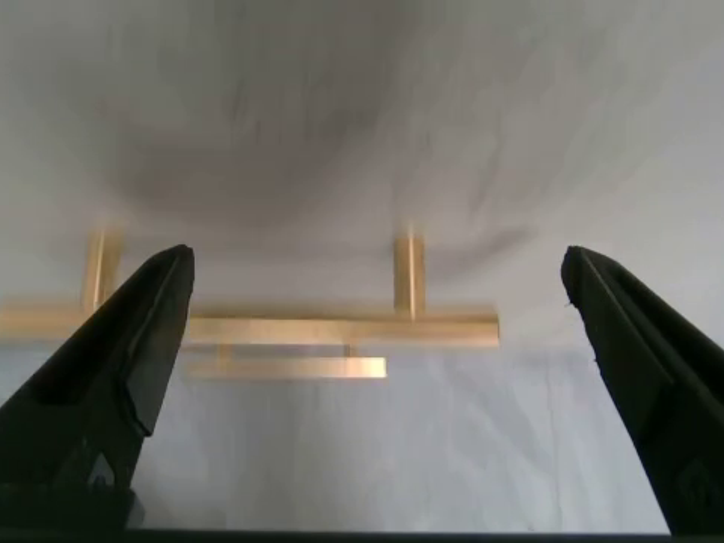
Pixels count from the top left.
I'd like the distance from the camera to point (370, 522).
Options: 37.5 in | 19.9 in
19.9 in
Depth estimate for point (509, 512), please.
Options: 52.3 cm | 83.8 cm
52.3 cm
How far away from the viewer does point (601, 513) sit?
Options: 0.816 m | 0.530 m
0.530 m
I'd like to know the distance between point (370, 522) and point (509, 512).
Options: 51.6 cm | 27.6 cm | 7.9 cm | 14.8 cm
14.8 cm
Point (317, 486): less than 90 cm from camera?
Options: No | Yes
Yes
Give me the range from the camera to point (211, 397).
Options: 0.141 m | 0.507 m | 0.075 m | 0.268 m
0.507 m
